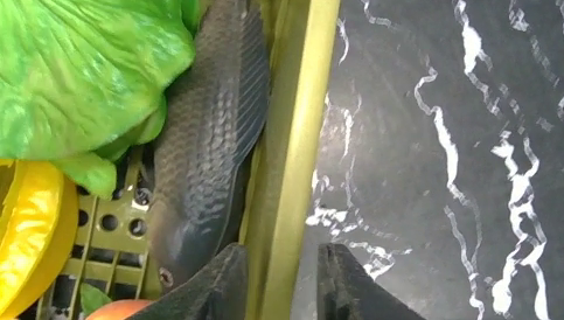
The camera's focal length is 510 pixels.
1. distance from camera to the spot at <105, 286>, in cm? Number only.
27.5
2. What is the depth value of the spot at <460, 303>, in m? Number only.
0.315
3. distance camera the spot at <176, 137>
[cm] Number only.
23.9
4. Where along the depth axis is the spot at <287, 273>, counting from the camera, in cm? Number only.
14.1
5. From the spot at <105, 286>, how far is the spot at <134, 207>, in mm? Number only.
46
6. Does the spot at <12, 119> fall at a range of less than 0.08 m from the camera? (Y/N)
N.
